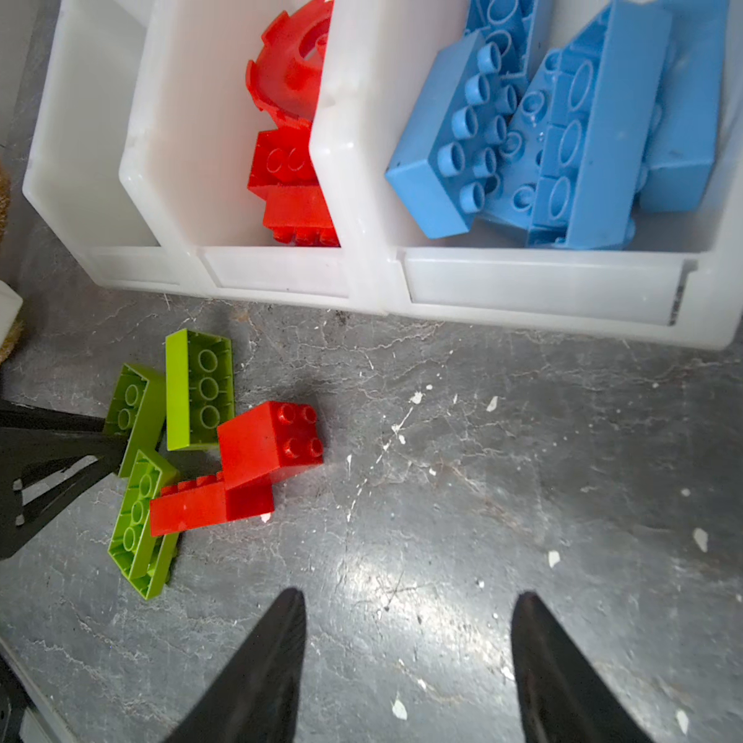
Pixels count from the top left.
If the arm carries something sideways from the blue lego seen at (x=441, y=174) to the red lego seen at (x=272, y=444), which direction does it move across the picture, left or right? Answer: Left.
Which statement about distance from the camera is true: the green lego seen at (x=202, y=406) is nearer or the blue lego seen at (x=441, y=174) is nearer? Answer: The blue lego is nearer.
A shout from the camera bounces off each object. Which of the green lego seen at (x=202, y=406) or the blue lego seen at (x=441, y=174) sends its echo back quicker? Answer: The blue lego.
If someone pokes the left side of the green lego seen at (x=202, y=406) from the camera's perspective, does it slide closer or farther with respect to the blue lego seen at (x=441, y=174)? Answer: Closer.
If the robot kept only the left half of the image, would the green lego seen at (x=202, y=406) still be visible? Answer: Yes.
